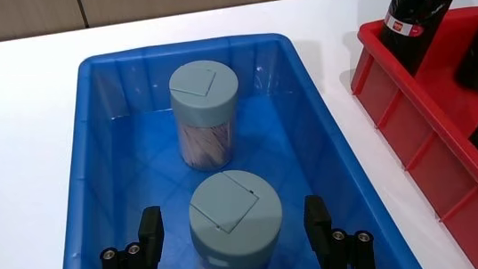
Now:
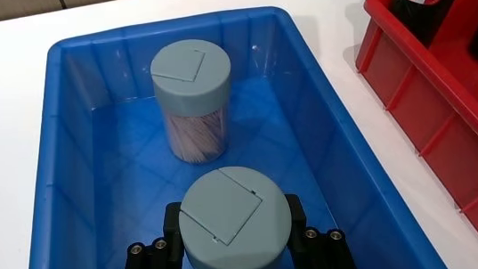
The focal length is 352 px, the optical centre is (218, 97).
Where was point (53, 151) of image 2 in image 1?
[85, 151]
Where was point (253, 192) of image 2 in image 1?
[251, 192]
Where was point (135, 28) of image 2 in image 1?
[155, 49]
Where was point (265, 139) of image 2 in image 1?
[266, 151]
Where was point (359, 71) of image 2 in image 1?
[353, 93]
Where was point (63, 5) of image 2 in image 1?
[86, 25]
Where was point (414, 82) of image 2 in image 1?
[400, 104]
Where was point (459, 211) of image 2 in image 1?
[439, 220]
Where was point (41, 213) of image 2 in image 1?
[75, 201]
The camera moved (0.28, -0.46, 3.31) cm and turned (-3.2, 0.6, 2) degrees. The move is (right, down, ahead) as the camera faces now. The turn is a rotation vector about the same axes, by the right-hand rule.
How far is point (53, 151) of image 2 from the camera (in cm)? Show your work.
Same point in image 1: (85, 151)
Lens distortion: small
With the camera's turn undone = (85, 151) rotated by (3.2, -0.6, -2) degrees = (83, 136)
Parallax in x = 83 − 53 = 30 px
Pixels from centre = 83 − 218 = -135 px
Depth = (focal length × move right − pixels from centre × move ahead) / parallax = (352 × 0.28 − (-135) × 3.31) / 30 = (98.56 − (-446.85)) / 30 = 545.41 / 30 = 18.2 cm
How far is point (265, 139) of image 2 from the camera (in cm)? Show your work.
Same point in image 1: (266, 151)
Lens distortion: small
With the camera's turn undone = (266, 151) rotated by (3.2, -0.6, -2) degrees = (263, 129)
Parallax in y = 129 − 139 = -10 px
Pixels from centre = 129 − 97 = 32 px
Depth = (focal length × move down − pixels from centre × move ahead) / parallax = (352 × (-0.46) − 32 × 3.31) / (-10) = (-161.92 − 105.92) / (-10) = -267.84 / (-10) = 26.8 cm
